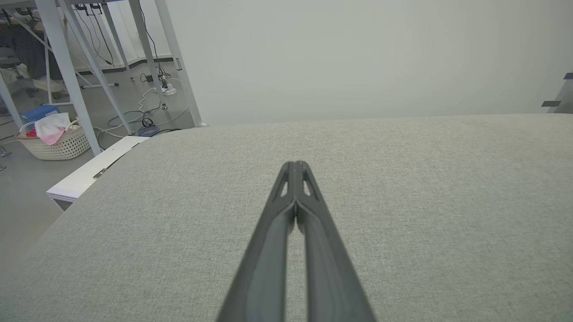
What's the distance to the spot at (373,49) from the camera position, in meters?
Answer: 0.603 meters
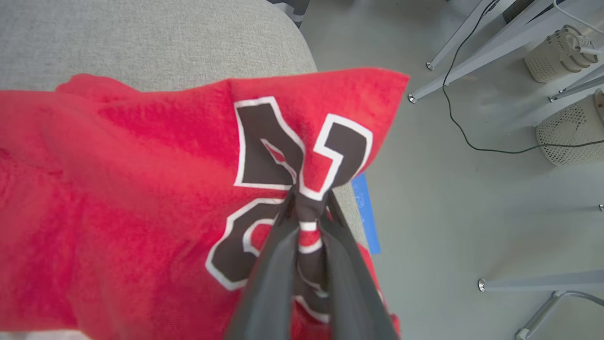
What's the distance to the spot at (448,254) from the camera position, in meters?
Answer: 0.767 meters
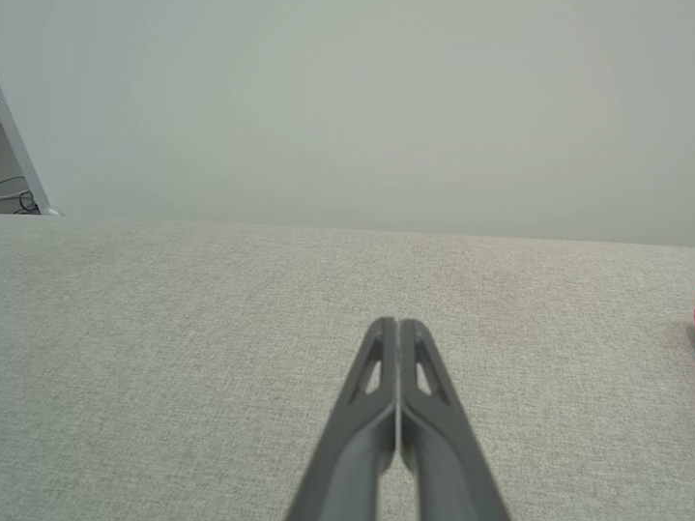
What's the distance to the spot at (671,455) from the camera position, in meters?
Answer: 0.227 meters
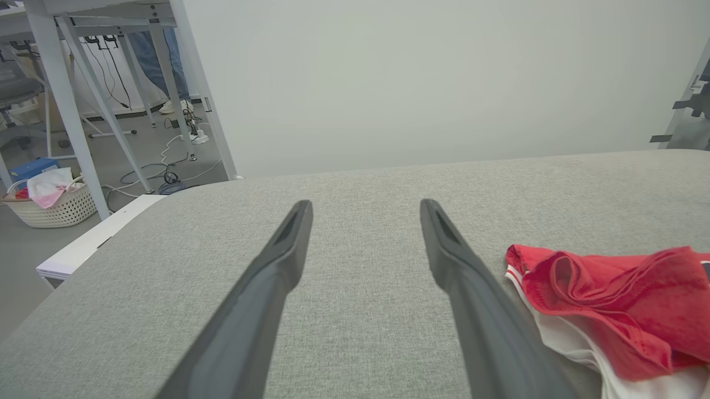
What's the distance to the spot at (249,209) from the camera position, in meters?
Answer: 0.377 meters
